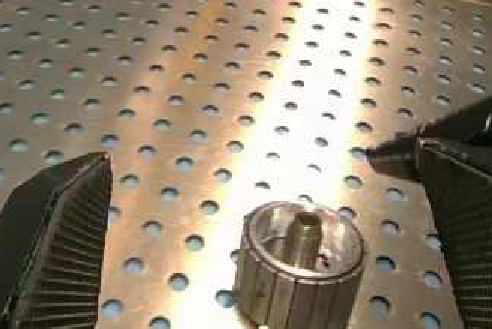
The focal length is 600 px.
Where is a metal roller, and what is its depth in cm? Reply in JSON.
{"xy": [300, 254], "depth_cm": 16.8}
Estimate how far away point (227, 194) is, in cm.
20.7
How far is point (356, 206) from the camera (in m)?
0.208
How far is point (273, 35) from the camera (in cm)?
27.5
